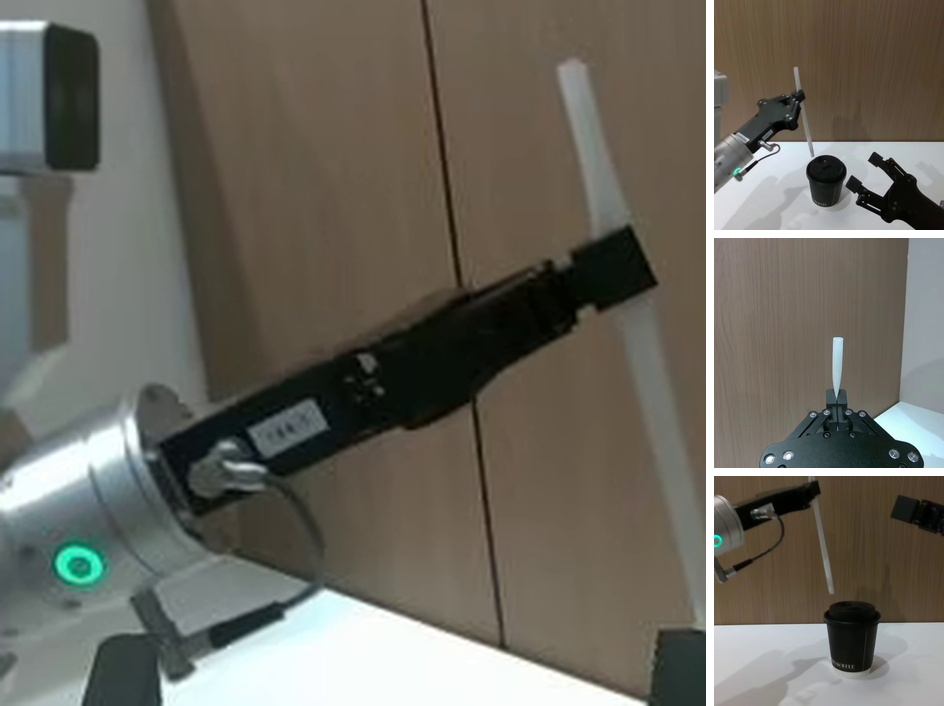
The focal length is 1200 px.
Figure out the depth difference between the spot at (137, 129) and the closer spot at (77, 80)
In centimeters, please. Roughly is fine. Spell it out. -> sixty-five centimetres
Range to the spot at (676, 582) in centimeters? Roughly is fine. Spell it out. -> sixty-five centimetres
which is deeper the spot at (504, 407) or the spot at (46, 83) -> the spot at (504, 407)
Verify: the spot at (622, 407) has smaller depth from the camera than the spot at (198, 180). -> yes
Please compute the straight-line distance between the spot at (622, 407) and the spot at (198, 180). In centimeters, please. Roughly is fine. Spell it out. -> forty-seven centimetres
